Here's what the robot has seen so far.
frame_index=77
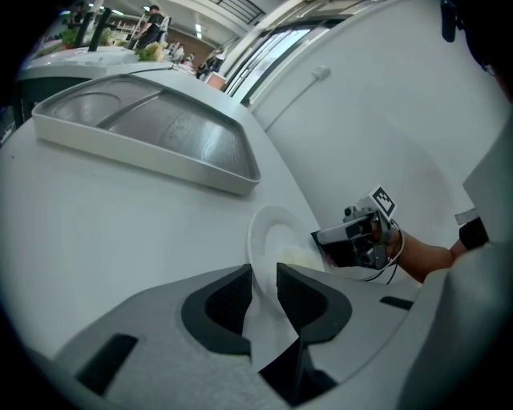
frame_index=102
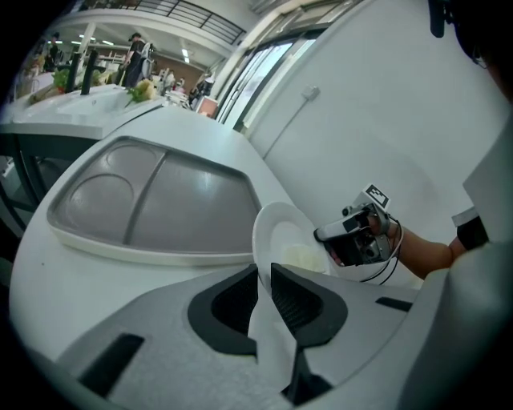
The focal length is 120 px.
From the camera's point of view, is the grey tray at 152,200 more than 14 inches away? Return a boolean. false
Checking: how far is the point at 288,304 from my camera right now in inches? 3.1
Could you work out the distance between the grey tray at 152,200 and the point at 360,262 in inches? 14.9
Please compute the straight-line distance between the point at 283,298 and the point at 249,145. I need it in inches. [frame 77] 10.4
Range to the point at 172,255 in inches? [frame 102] 3.9
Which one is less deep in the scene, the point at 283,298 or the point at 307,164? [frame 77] point at 283,298
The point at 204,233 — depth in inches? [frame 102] 6.8
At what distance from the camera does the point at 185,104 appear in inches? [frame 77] 7.4
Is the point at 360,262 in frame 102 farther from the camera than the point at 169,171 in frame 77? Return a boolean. true
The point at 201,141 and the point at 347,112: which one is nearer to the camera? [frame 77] point at 201,141
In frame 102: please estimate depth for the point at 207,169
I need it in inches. 10.8
